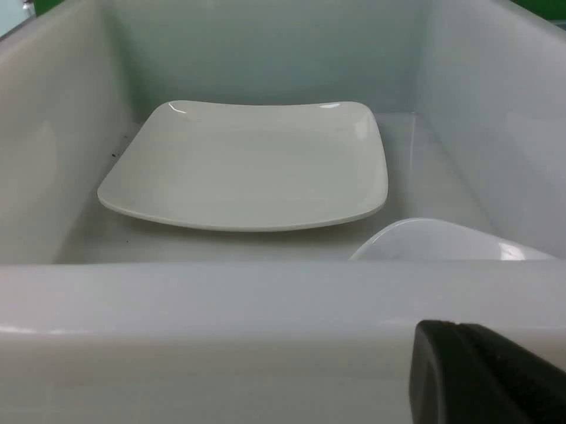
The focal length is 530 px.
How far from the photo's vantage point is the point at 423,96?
585 millimetres

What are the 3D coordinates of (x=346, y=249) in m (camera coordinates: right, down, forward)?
(0.046, 0.028, 0.387)

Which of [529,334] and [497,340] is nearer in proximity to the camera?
[497,340]

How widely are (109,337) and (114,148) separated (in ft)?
1.350

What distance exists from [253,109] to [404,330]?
1.495 feet

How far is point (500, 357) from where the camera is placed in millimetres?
99

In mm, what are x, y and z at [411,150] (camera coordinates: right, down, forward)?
(125, -60, 531)

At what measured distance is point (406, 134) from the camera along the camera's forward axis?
56.3cm

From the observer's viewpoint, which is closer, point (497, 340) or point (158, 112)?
point (497, 340)

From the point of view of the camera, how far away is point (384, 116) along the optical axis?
0.603m

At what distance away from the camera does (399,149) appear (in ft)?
1.742

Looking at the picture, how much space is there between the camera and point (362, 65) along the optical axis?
587 millimetres

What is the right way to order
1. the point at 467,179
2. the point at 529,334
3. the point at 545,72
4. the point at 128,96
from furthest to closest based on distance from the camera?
the point at 128,96
the point at 467,179
the point at 545,72
the point at 529,334

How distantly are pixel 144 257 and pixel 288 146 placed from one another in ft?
0.634

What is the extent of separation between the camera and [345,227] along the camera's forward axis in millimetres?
409

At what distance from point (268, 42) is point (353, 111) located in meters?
0.121

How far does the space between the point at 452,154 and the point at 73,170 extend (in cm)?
33.7

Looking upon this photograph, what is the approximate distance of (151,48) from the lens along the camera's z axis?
57.4cm

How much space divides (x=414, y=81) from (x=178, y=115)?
0.854 feet

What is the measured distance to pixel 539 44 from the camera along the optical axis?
0.372 metres

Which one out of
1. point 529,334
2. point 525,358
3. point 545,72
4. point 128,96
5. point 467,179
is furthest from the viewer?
point 128,96

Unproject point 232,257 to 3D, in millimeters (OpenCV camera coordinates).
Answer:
(-36, 32, 375)

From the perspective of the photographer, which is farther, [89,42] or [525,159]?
[89,42]
